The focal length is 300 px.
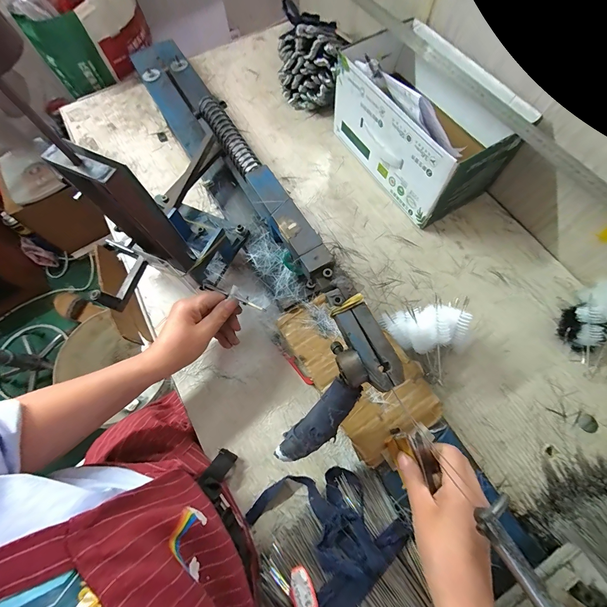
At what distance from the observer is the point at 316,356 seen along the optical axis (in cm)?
38.4

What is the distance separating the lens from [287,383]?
41.7 centimetres

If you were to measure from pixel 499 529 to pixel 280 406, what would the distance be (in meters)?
0.259

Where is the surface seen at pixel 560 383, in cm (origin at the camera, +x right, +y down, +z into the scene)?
(34.9, 10.8, 40.3)

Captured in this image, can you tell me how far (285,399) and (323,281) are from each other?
191 mm

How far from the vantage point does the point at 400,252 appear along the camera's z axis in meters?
0.481

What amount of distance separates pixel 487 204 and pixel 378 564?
537 mm

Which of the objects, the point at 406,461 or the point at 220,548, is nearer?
the point at 220,548

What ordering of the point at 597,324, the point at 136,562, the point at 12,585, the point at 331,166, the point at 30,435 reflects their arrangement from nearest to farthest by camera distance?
the point at 12,585
the point at 136,562
the point at 30,435
the point at 597,324
the point at 331,166

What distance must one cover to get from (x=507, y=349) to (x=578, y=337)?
0.084m

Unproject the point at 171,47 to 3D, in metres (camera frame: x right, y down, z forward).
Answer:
(-0.275, -0.532, 0.617)

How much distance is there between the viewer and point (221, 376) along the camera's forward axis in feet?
1.400

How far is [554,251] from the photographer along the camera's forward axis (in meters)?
0.472

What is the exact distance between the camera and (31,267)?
48.00 inches

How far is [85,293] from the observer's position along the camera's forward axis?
1.188 meters

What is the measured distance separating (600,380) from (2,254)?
69.79 inches

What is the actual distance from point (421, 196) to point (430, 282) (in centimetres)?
13.2

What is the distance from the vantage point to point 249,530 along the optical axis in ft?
1.155

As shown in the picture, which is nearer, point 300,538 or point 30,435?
point 30,435

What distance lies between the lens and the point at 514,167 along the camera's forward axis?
46.1cm

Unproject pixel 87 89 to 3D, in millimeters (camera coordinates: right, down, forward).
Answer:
(-478, -473, 656)

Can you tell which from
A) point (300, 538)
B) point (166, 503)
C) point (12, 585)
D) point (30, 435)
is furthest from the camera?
point (300, 538)

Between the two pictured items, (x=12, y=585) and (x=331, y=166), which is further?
(x=331, y=166)
